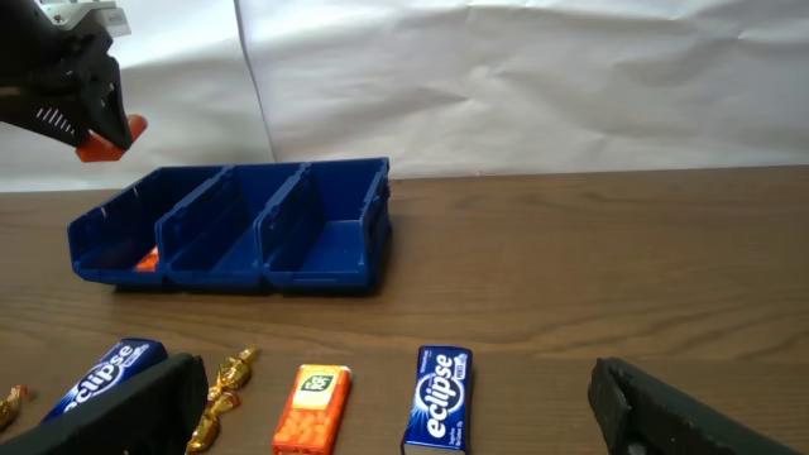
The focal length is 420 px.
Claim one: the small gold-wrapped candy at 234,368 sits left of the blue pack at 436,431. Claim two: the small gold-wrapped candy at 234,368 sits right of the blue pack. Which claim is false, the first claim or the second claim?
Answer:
The second claim.
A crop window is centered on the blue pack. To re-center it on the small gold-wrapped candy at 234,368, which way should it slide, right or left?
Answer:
Left.
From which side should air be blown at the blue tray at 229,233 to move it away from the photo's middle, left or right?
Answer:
Right.
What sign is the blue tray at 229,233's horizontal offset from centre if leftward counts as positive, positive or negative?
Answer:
Positive.
